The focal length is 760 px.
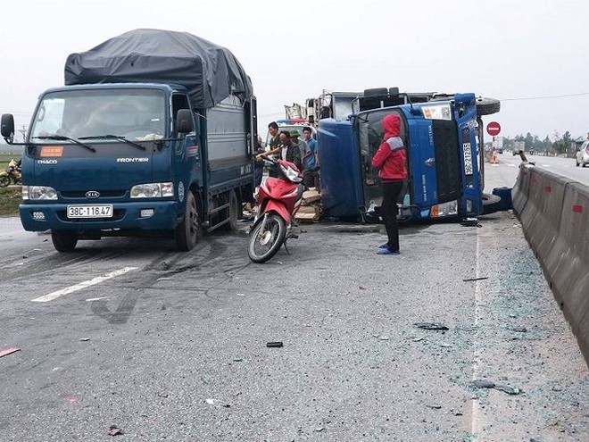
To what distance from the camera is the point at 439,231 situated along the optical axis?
12.8 m

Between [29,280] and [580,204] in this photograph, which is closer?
[580,204]

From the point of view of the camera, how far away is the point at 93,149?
32.0 ft

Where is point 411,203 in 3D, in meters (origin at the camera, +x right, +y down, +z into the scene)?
(2.08, -0.32, 13.38)

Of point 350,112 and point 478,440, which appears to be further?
point 350,112

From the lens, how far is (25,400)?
14.4 feet

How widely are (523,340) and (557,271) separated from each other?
150cm

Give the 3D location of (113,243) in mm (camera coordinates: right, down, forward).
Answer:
(-2900, 358, 12133)

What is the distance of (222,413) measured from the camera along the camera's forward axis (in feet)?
13.5

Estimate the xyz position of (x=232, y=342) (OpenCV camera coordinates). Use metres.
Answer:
(-0.46, 0.90, 5.59)

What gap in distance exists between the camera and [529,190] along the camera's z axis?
12.8 m

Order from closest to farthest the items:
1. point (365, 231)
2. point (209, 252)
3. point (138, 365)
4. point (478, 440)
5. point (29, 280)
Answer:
point (478, 440) < point (138, 365) < point (29, 280) < point (209, 252) < point (365, 231)

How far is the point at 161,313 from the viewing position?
6609 mm

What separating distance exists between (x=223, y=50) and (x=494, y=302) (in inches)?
290

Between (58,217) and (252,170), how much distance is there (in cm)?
587

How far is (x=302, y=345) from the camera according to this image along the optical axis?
5.49 metres

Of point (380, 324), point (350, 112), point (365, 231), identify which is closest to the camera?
point (380, 324)

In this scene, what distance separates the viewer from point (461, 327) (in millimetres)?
5934

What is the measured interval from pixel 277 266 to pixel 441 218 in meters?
5.40

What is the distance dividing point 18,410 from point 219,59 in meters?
8.71

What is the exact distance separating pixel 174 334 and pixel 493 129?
130ft

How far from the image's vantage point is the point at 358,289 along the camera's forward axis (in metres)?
7.61
